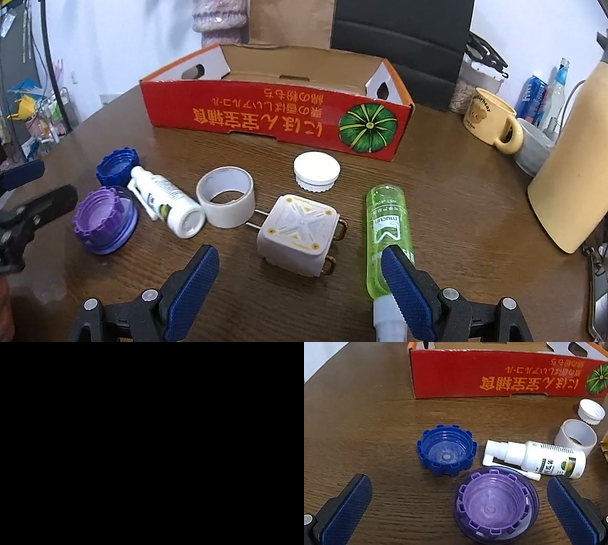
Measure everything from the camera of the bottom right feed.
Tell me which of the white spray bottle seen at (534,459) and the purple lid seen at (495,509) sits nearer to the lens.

purple lid

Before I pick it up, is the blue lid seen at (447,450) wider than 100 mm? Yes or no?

no

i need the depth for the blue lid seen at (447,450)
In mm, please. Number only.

188

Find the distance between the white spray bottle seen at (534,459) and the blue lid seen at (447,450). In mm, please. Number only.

79

